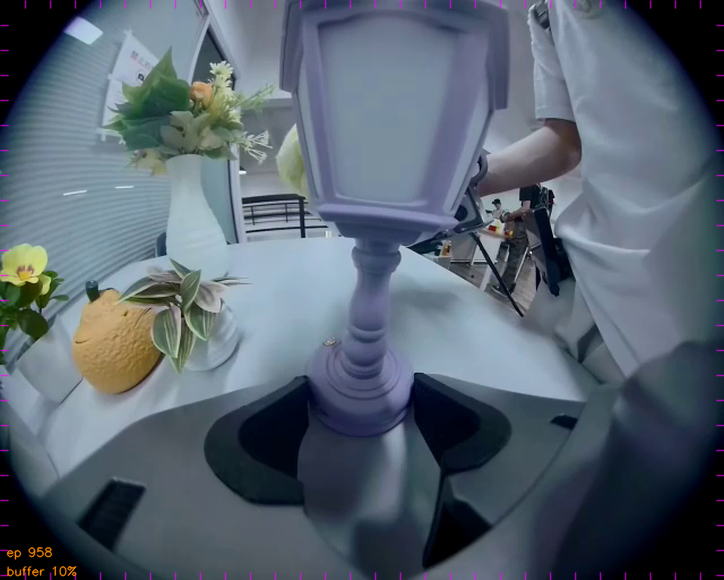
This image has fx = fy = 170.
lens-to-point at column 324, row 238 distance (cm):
53.6
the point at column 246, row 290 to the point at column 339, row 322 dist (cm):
15.7
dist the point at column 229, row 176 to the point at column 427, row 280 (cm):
213.9
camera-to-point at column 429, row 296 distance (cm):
23.5
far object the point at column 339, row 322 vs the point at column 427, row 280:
point at column 427, row 280
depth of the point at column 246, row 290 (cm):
22.1
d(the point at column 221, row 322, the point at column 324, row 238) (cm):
47.5
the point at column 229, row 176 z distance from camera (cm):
129.1
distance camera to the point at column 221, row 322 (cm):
10.3
